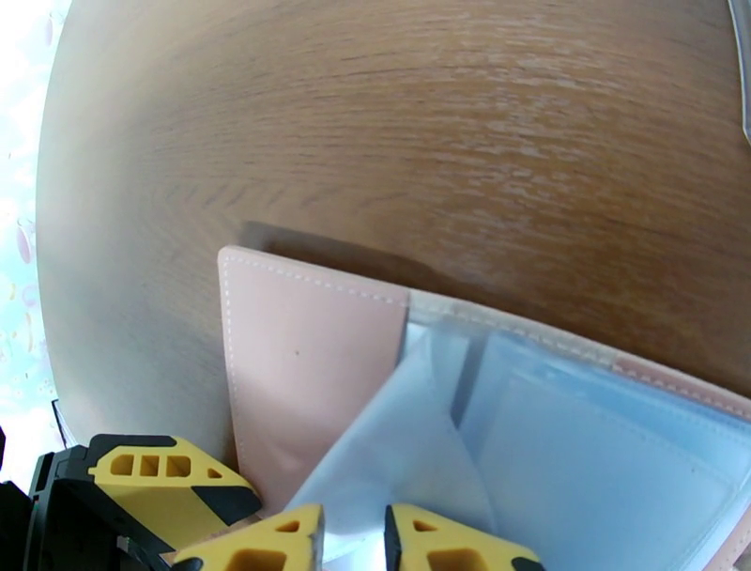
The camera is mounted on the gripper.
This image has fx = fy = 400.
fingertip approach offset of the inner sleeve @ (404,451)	0.8 centimetres
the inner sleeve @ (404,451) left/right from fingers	right 0.6 centimetres
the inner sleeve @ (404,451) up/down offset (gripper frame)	up 1.3 centimetres
